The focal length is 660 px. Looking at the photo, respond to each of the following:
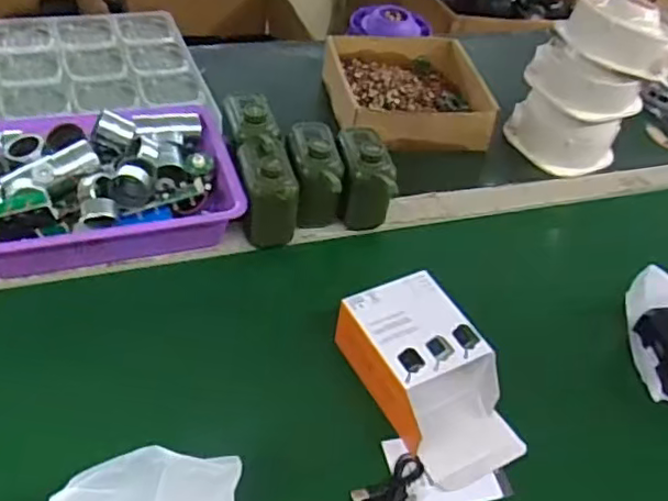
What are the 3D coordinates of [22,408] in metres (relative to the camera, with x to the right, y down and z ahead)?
(-0.380, 0.193, 0.810)

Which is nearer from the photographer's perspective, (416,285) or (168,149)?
(416,285)

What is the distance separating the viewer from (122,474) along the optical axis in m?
0.47

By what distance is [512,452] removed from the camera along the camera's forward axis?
587 millimetres

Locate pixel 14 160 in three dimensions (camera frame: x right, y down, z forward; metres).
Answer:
(-0.322, -0.090, 0.669)

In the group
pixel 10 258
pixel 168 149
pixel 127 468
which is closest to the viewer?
pixel 127 468

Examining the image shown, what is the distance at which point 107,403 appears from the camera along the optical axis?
2.857ft

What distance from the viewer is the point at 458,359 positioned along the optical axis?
1.919 ft

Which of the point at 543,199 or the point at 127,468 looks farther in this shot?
the point at 543,199

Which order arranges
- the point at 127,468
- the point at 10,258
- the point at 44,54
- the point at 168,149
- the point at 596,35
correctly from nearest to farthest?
the point at 127,468 → the point at 10,258 → the point at 168,149 → the point at 596,35 → the point at 44,54

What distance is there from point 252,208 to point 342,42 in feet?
1.26

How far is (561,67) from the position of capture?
33.04 inches

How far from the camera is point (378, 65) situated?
0.97 m

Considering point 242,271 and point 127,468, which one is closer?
point 127,468

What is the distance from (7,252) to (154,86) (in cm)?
36.3

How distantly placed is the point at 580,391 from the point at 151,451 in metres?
0.55

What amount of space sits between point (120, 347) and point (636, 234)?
99.0 centimetres

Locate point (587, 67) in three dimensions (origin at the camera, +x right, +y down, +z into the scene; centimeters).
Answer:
(31.6, -22.8, 82.8)

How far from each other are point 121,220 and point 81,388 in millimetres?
308

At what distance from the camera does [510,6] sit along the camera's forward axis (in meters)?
1.40

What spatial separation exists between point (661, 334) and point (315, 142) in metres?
0.40

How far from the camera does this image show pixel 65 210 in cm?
65.5

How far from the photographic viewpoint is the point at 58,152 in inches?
26.19
